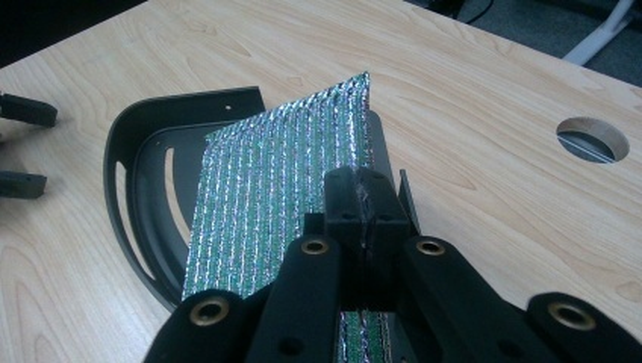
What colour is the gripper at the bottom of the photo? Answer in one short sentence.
The gripper is black.
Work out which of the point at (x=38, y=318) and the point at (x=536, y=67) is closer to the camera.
point at (x=38, y=318)
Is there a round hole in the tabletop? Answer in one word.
Yes
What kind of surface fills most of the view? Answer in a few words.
A light wood-grain tabletop
